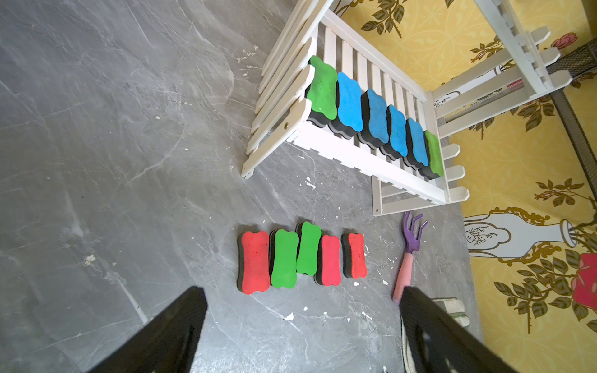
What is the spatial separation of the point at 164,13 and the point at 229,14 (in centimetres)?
11.1

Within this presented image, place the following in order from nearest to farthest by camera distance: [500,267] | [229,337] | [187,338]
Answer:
[187,338] < [229,337] < [500,267]

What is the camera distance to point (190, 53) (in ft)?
1.04

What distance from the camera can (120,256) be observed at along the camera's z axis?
21.7 centimetres

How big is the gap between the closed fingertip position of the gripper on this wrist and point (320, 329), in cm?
27.1

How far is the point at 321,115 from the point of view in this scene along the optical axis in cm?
21.6

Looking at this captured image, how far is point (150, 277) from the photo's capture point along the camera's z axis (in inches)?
8.88

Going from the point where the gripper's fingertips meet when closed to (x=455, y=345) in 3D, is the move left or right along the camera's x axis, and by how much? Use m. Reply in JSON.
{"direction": "right", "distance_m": 0.047}

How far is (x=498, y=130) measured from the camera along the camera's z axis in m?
0.72

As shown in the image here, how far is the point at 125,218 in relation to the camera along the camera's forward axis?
227 mm

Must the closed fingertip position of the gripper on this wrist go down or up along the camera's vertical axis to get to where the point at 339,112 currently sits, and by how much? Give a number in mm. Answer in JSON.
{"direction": "up", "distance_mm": 122}

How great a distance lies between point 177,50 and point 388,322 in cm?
55.4

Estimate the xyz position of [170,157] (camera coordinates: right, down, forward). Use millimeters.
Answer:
(-165, -29, 266)

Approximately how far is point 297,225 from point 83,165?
0.27m

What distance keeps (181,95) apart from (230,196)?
15.0 cm

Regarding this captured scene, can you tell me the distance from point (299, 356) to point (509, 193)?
2.555ft

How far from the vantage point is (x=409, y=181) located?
0.29 meters

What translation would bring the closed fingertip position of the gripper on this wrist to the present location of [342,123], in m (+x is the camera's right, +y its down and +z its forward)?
(0.047, -0.110, 0.134)

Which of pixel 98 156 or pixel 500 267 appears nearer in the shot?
pixel 98 156

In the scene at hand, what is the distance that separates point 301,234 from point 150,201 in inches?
7.85

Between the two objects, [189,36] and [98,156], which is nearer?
[98,156]

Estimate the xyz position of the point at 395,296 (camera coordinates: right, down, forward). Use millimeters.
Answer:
(185, 209, 400)

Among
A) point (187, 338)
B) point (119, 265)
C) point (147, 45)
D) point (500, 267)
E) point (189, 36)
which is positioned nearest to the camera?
point (187, 338)

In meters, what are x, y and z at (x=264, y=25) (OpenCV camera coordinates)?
(-0.071, -0.291, 0.416)

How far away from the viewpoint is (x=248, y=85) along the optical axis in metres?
0.36

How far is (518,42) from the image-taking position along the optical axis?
0.710 ft

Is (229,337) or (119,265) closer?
(119,265)
